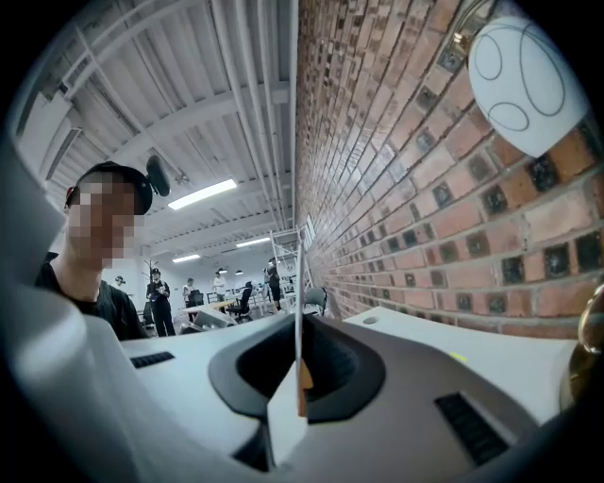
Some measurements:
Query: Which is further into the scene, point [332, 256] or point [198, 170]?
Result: Point [198, 170].
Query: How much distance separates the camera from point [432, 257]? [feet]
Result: About 0.9 ft.
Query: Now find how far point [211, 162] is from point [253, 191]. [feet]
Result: About 3.2 ft.
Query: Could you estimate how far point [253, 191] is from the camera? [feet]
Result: About 8.9 ft.
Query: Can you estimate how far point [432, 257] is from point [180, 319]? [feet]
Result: About 21.2 ft.
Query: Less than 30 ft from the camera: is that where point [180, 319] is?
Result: Yes.
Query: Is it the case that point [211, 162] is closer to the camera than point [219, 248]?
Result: Yes.
